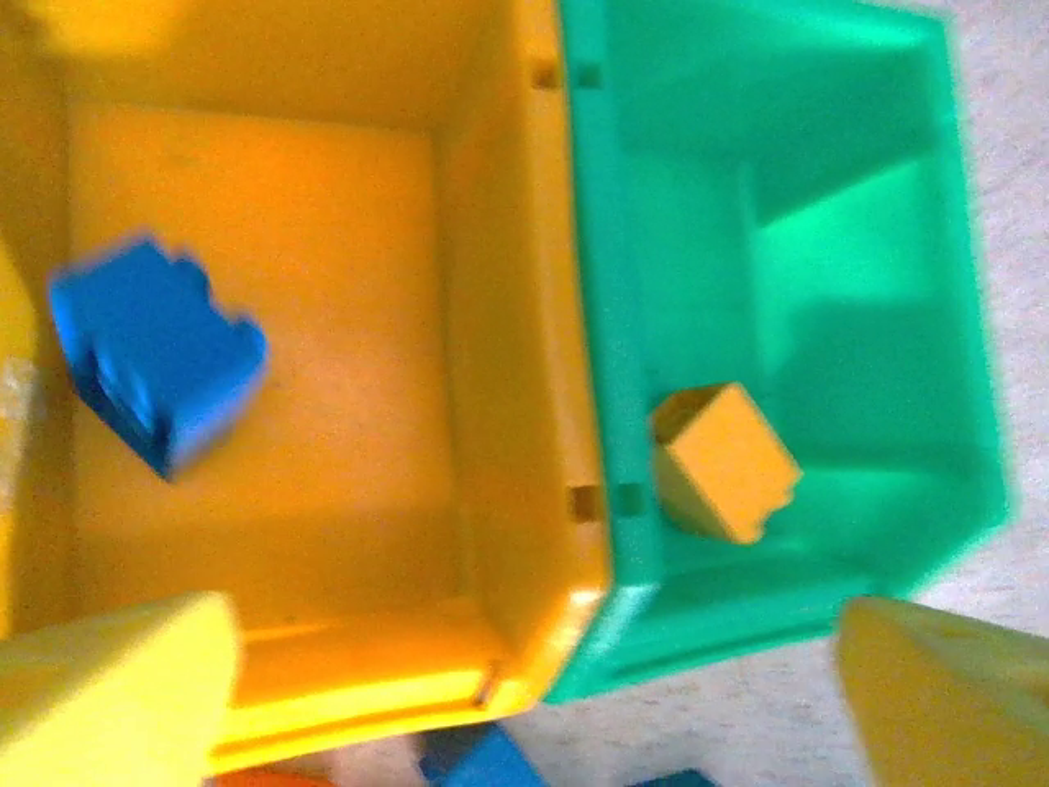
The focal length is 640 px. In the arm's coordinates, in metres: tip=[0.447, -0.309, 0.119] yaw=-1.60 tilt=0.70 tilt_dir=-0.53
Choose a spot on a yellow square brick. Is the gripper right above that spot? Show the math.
Yellow square brick: pixel (726, 471)
Where the gripper would land: (405, 552)
Offset right in the image ≈ 0.089 m
Offset up in the image ≈ 0.025 m
Image right, in the arm's axes = (cos(yaw), sin(yaw)) = (cos(-1.60), sin(-1.60)) = (-0.029, -1.000)
Image up, in the arm's axes = (-sin(yaw), cos(yaw)) = (1.000, -0.029)
Move = offset right · image right + offset up · image up = 0.089 · (-0.029, -1.000) + 0.025 · (1.000, -0.029) = (0.022, -0.090) m
New position = tip + move = (0.447, -0.309) + (0.022, -0.090) = (0.469, -0.399) m
Length of the move = √(0.022² + (-0.090)²) = 0.093 m
Lined up (within 0.02 m)? 0.093 ≥ 0.02, so no
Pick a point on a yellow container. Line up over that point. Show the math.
Yellow container: pixel (354, 156)
Where the gripper would land: (405, 552)
Offset right in the image ≈ -0.019 m
Offset up in the image ≈ 0.117 m
Image right, in the arm's axes = (cos(yaw), sin(yaw)) = (cos(-1.60), sin(-1.60)) = (-0.029, -1.000)
Image up, in the arm's axes = (-sin(yaw), cos(yaw)) = (1.000, -0.029)
Move = offset right · image right + offset up · image up = -0.019 · (-0.029, -1.000) + 0.117 · (1.000, -0.029) = (0.118, 0.016) m
New position = tip + move = (0.447, -0.309) + (0.118, 0.016) = (0.565, -0.293) m
Length of the move = √(0.118² + 0.016²) = 0.119 m
Lined up before the move (within 0.02 m)? 0.119 ≥ 0.02, so no
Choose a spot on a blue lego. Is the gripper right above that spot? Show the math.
Blue lego: pixel (166, 369)
Where the gripper would land: (405, 552)
Offset right in the image ≈ -0.059 m
Offset up in the image ≈ 0.043 m
Image right, in the arm's axes = (cos(yaw), sin(yaw)) = (cos(-1.60), sin(-1.60)) = (-0.029, -1.000)
Image up, in the arm's axes = (-sin(yaw), cos(yaw)) = (1.000, -0.029)
Move = offset right · image right + offset up · image up = -0.059 · (-0.029, -1.000) + 0.043 · (1.000, -0.029) = (0.045, 0.058) m
New position = tip + move = (0.447, -0.309) + (0.045, 0.058) = (0.492, -0.251) m
Length of the move = √(0.045² + 0.058²) = 0.073 m
Lined up (within 0.02 m)? 0.073 ≥ 0.02, so no
